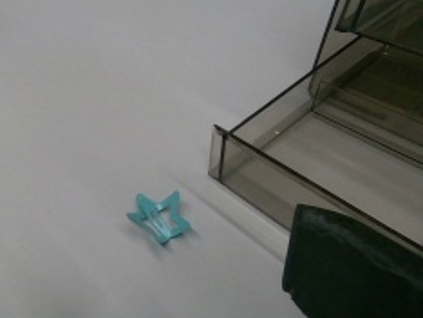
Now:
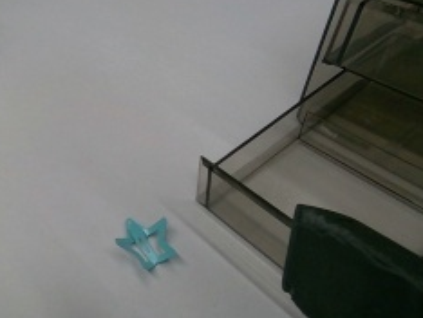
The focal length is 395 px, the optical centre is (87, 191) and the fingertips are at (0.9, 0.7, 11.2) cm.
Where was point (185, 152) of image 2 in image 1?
[194, 127]
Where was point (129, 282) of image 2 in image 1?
[141, 258]
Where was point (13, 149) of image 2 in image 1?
[15, 130]
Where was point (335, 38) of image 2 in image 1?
[348, 5]
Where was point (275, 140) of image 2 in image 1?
[287, 113]
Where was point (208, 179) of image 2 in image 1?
[222, 151]
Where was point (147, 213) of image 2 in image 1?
[158, 188]
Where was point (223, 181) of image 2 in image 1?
[239, 151]
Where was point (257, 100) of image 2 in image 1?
[266, 76]
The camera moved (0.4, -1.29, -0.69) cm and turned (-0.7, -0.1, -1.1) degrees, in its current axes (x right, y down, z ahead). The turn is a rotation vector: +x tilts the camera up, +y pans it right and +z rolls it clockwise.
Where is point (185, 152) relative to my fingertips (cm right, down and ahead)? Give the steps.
In image 1: (194, 127)
Lens distortion: small
Without the rotation = (194, 127) rotated by (0.7, 0.1, 1.1) degrees = (196, 124)
Disparity in y = 124 - 152 = -28 px
Pixels from centre = 124 - 191 = -67 px
Depth = (focal length * move down - pixels from centre * move ahead) / disparity = (395 * (-1.29) - (-67) * (-0.69)) / (-28) = (-509.55 - 46.23) / (-28) = -555.78 / (-28) = 19.8 cm
Right of the camera = (x - centre x) * depth / focal length = (185 - 87) * 19.8 / 395 = 4.9 cm
Down from the camera = (y - centre y) * depth / focal length = (152 - 191) * 19.8 / 395 = -2.0 cm
Offset = (right, down, depth) - fingertips = (4.9, -2.0, 19.8) - (0.9, 0.7, 11.2) = (4.0, -2.7, 8.6) cm
If I closed now, would that point be between the fingertips? no
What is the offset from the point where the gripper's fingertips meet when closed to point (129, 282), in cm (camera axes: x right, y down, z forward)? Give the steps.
In image 1: (141, 258)
Lens distortion: small
Without the rotation = (141, 258) rotated by (0.7, 0.1, 1.1) degrees = (140, 254)
Disparity in y = 254 - 282 = -28 px
Pixels from centre = 254 - 191 = 63 px
Depth = (focal length * move down - pixels from centre * move ahead) / disparity = (395 * (-1.29) - 63 * (-0.69)) / (-28) = (-509.55 - (-43.47)) / (-28) = -466.08 / (-28) = 16.6 cm
Right of the camera = (x - centre x) * depth / focal length = (129 - 87) * 16.6 / 395 = 1.8 cm
Down from the camera = (y - centre y) * depth / focal length = (282 - 191) * 16.6 / 395 = 3.8 cm
Offset = (right, down, depth) - fingertips = (1.8, 3.8, 16.6) - (0.9, 0.7, 11.2) = (0.9, 3.1, 5.4) cm
If I closed now, would that point be between the fingertips? no
